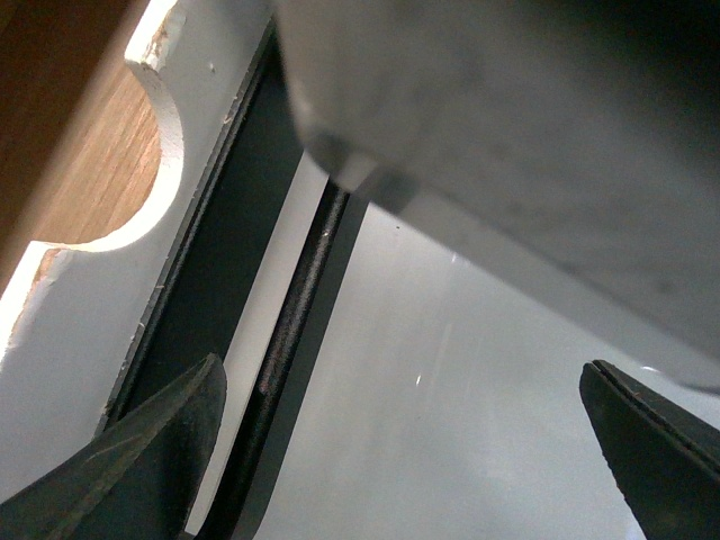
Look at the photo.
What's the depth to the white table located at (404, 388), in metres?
Somewhere near 0.26 m.

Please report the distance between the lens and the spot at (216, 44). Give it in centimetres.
Around 10 cm.

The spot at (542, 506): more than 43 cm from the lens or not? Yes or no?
no

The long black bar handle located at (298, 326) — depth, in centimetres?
I'd say 10 cm.

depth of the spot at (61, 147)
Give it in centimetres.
Estimated at 20 cm.

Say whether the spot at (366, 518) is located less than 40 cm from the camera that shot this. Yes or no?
yes

